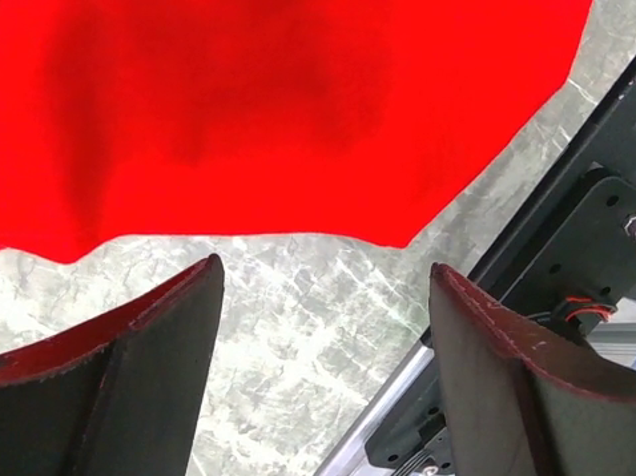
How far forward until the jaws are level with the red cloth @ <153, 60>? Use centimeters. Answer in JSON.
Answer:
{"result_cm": 5.6}
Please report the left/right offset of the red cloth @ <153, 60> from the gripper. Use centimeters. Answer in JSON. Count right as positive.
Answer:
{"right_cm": -5.4}
